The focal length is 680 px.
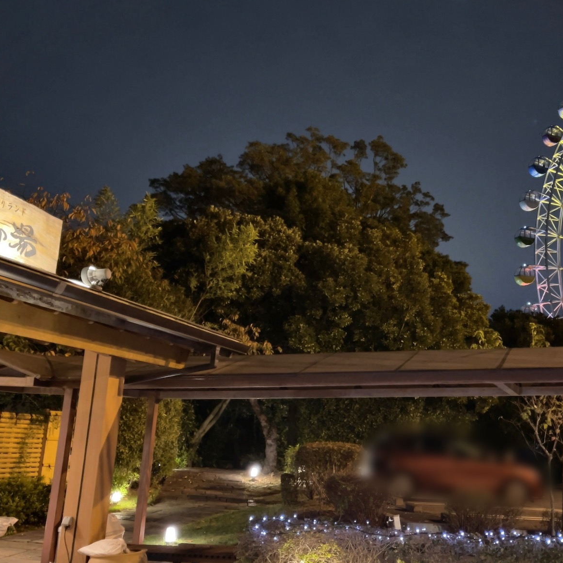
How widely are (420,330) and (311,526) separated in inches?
486

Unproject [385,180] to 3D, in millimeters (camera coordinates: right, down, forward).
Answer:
(4075, -3966, 26593)

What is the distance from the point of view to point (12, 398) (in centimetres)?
1142

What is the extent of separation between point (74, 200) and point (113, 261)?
4.65 feet

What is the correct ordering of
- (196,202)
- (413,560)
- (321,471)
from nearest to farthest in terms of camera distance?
(413,560)
(321,471)
(196,202)

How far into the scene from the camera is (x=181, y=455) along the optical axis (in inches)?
721

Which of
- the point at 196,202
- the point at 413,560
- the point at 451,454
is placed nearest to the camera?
the point at 413,560

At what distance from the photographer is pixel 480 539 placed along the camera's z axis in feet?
18.8

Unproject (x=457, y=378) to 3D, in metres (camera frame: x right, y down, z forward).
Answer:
(1.48, 0.81, 5.70)

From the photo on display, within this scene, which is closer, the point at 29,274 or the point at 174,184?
the point at 29,274

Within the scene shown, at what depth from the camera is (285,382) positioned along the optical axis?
20.7 feet

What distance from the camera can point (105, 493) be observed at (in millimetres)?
6014

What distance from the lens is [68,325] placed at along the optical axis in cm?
530

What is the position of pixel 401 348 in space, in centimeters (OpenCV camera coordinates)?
(309, 172, 1745)

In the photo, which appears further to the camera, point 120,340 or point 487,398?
point 487,398

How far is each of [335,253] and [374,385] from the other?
12303mm

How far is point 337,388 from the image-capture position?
7.00 metres

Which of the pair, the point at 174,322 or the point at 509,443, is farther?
the point at 509,443

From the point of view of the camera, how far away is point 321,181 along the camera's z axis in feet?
72.2

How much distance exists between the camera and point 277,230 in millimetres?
19117

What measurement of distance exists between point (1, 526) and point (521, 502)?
9554 millimetres

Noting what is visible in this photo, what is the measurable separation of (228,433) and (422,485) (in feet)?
29.2

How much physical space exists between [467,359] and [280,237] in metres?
13.0
